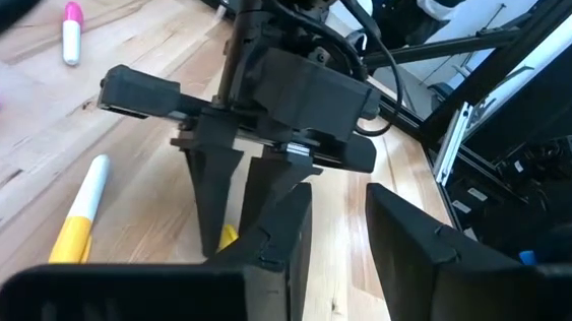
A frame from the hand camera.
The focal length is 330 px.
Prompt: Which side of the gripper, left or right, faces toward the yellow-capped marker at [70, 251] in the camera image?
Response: left

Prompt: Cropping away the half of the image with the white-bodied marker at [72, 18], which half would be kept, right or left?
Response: right

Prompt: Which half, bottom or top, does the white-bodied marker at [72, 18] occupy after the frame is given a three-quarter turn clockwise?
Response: bottom

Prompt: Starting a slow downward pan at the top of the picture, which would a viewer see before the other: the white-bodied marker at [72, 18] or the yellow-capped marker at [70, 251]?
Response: the white-bodied marker

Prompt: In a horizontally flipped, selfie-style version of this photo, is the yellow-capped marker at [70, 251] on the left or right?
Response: right

